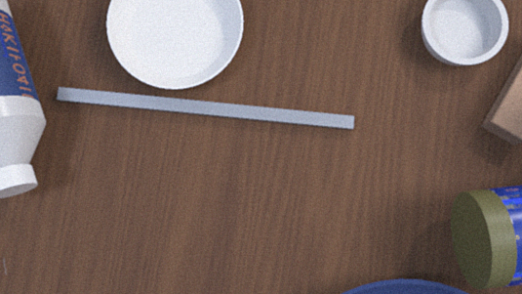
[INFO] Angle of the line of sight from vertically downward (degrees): 9
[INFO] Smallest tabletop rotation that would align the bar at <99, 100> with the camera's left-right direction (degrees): 6
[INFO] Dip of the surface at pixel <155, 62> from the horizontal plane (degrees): 0
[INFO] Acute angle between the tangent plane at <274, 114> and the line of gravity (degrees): 90
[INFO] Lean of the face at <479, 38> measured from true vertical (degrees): 90
